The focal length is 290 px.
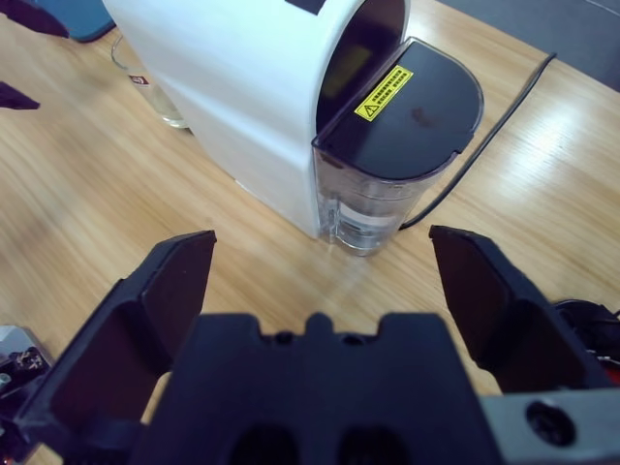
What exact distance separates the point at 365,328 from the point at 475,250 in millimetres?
218

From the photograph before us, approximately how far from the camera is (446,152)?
0.158 metres

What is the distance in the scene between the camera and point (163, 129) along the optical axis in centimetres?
37.6

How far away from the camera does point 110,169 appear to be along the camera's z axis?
1.182 feet

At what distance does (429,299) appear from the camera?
0.298 metres

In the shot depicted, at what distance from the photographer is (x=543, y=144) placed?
13.74 inches

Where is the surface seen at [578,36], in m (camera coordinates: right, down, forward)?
(1.322, -1.067, 1.383)

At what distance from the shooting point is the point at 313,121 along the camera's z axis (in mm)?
156

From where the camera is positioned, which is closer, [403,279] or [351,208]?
[351,208]

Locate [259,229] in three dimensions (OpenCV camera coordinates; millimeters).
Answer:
(-67, -20, 329)

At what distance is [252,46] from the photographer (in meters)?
0.145

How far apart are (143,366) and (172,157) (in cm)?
34.5

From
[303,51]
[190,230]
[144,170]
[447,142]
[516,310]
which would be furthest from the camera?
[144,170]

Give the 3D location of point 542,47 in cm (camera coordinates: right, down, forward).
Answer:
(109.5, -96.8, 135.8)

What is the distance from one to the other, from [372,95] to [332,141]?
0.040 metres

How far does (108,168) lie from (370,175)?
36.1 cm

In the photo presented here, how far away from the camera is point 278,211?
32.6cm

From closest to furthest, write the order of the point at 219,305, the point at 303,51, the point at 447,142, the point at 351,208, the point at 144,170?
the point at 303,51 < the point at 447,142 < the point at 351,208 < the point at 219,305 < the point at 144,170

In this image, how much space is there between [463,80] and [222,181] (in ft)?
0.889

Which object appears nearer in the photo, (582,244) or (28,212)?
(582,244)

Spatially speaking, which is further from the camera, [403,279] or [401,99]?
[403,279]

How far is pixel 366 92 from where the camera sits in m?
0.172

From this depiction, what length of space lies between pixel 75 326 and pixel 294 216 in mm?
260
